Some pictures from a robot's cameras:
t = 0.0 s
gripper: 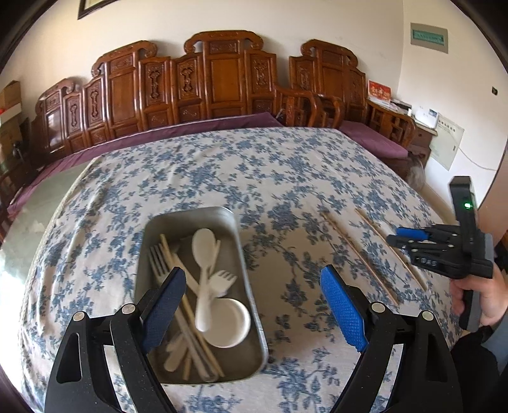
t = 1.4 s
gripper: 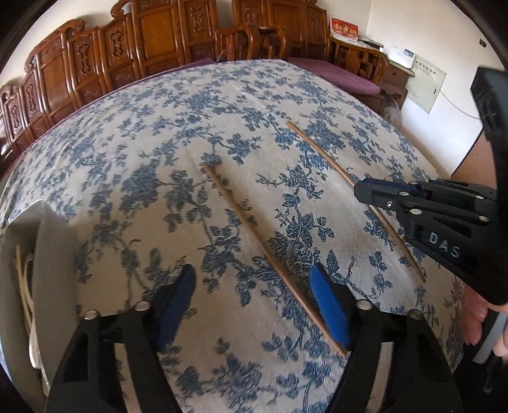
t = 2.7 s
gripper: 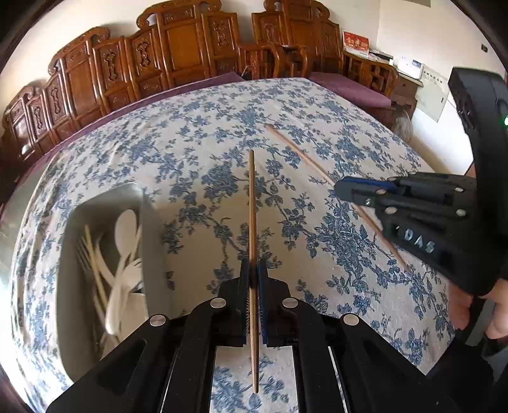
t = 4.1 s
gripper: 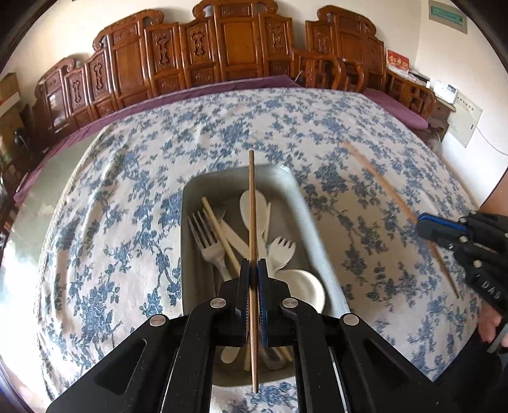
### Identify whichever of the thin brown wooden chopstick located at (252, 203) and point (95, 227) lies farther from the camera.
Between the thin brown wooden chopstick located at (252, 203) and point (95, 227), the one lying at greater depth is point (95, 227).

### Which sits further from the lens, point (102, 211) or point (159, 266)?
As for point (159, 266) and point (102, 211), the farther away is point (102, 211).

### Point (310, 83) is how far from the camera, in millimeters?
The range from the camera to point (310, 83) is 846 millimetres.

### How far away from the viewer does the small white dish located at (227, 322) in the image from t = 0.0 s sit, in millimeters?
Judging by eye, the small white dish located at (227, 322) in the image from t = 0.0 s is 176 millimetres from the camera.

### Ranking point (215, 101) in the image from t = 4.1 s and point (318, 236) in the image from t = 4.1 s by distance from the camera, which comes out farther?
Comparing how far point (215, 101) in the image from t = 4.1 s and point (318, 236) in the image from t = 4.1 s are from the camera, the farther is point (215, 101) in the image from t = 4.1 s.

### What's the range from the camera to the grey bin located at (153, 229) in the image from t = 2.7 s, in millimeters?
The grey bin located at (153, 229) in the image from t = 2.7 s has a depth from the camera of 183 millimetres.

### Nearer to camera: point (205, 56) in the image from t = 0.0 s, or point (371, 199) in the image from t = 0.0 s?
Out of point (205, 56) in the image from t = 0.0 s and point (371, 199) in the image from t = 0.0 s, closest to the camera is point (371, 199) in the image from t = 0.0 s.

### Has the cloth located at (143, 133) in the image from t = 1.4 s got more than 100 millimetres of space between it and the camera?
Yes.

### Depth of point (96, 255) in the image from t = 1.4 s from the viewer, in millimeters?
Looking through the camera, point (96, 255) in the image from t = 1.4 s is about 134 millimetres away.

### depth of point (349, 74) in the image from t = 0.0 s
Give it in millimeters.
From where the picture was taken, point (349, 74) in the image from t = 0.0 s is about 1116 millimetres away.

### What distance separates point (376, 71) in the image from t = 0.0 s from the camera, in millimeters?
The depth of point (376, 71) in the image from t = 0.0 s is 1124 millimetres.

